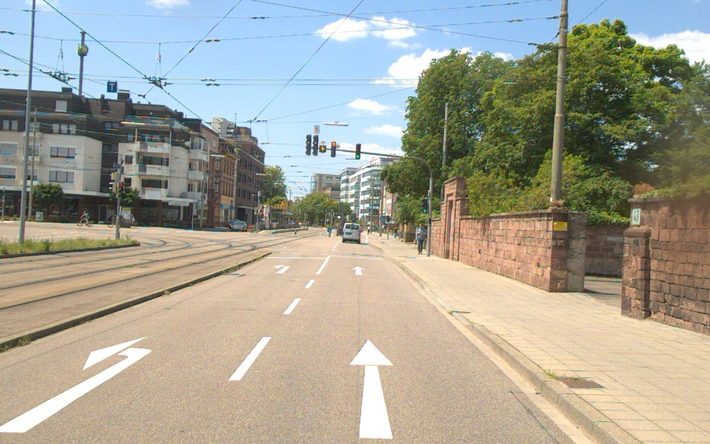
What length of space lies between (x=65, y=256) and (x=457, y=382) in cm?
2346

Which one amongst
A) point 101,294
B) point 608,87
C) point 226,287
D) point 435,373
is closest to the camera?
point 435,373

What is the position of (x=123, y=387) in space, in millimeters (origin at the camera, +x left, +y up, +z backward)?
(2170, -1480, -7191)

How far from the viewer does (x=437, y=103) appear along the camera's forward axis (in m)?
54.5

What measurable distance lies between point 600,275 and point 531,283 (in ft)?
20.0

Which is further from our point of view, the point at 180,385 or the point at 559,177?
the point at 559,177

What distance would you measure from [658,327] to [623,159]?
38.8 meters

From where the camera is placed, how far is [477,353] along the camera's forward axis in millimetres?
9364

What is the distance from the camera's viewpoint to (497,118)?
49.3 metres

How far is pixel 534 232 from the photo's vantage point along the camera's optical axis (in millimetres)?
20515

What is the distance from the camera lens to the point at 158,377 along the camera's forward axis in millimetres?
7652

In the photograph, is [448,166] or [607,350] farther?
[448,166]

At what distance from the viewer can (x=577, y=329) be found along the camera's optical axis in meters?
10.8

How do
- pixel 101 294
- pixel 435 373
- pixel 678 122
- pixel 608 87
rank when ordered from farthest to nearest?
pixel 678 122 > pixel 608 87 > pixel 101 294 > pixel 435 373

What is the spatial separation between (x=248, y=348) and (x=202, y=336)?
1354mm

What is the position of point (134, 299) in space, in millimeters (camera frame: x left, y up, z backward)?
(4249, -1426, -14811)

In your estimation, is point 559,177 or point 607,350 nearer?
point 607,350

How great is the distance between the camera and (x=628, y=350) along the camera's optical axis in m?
9.07

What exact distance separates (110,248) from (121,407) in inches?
1166

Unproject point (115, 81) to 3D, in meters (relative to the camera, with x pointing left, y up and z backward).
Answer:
(7.59, 4.25, -24.36)

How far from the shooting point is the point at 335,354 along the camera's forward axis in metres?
9.27

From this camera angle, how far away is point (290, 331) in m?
11.1

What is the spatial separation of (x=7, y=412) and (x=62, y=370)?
194 cm
